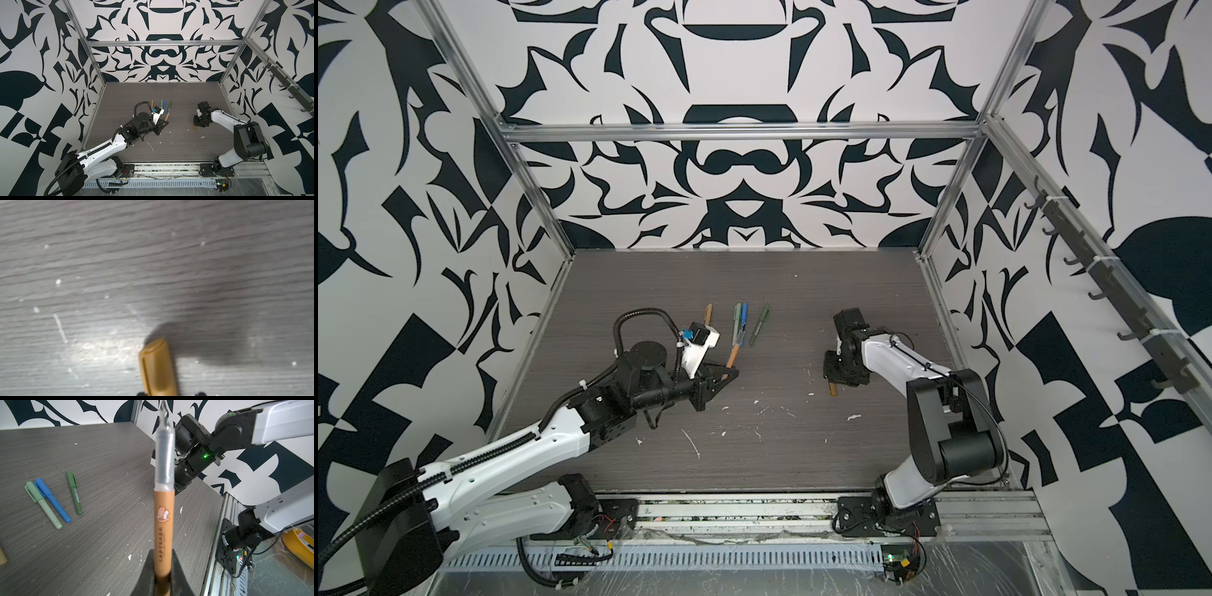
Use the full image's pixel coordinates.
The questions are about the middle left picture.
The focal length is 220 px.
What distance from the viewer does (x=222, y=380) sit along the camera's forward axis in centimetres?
11.4

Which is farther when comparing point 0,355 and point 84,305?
point 0,355

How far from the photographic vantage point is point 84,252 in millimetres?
107

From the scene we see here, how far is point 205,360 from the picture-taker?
0.11 meters

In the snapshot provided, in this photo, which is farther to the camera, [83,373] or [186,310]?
[83,373]

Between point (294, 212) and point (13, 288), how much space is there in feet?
0.46

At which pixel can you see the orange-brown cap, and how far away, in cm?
(158,368), 10.8 cm

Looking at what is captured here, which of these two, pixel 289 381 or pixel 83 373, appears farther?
pixel 83 373

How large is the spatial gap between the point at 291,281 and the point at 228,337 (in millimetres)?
38

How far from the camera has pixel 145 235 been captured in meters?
0.10

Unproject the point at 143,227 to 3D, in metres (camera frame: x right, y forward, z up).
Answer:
(-0.006, 0.097, 0.030)

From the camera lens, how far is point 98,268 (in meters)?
0.11

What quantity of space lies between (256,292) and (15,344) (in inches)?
5.31

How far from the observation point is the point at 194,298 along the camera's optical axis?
10.3 cm

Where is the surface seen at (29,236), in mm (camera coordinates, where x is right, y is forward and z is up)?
(-63, 109, 29)

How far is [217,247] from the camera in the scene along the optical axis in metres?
0.09

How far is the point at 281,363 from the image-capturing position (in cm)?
10.5
